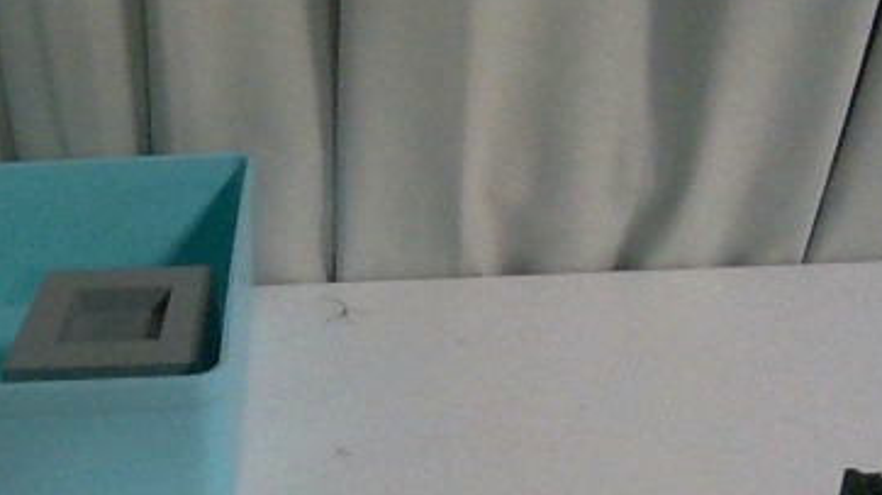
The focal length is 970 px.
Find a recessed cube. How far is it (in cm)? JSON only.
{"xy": [96, 320], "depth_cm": 48.9}
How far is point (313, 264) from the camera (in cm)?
65.4
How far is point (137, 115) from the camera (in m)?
0.59
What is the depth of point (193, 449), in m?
0.42
